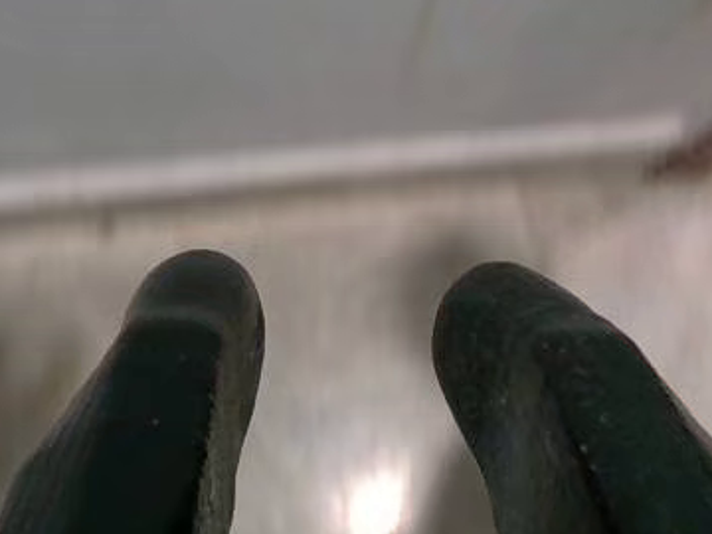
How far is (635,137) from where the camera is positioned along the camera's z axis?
0.683m

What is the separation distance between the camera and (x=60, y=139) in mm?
520

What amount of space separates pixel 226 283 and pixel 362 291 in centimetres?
60.8

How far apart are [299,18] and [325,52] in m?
0.045

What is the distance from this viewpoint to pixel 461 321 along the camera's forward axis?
9.7cm

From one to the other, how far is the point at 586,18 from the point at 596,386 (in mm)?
450

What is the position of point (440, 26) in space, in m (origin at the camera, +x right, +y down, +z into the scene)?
(0.048, -0.138, 0.458)

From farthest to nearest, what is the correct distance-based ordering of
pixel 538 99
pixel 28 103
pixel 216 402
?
1. pixel 538 99
2. pixel 28 103
3. pixel 216 402

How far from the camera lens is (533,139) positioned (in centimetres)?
66.2

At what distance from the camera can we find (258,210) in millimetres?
697

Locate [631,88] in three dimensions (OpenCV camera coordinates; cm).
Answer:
(20.1, -13.1, 59.8)

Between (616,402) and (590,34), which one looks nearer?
(616,402)

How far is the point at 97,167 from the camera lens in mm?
577

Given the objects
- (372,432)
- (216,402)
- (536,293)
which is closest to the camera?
(216,402)

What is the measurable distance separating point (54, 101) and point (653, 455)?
1.530ft

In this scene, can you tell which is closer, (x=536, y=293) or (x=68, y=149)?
(x=536, y=293)

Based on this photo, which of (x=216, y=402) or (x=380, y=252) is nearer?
(x=216, y=402)

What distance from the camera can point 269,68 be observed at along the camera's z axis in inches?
18.69

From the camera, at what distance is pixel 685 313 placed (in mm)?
747

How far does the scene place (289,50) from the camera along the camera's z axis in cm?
45.7

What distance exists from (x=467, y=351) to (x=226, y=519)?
0.111 feet

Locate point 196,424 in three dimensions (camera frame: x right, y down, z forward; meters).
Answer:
(-0.013, 0.012, 0.063)

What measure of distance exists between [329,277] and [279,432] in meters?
0.136
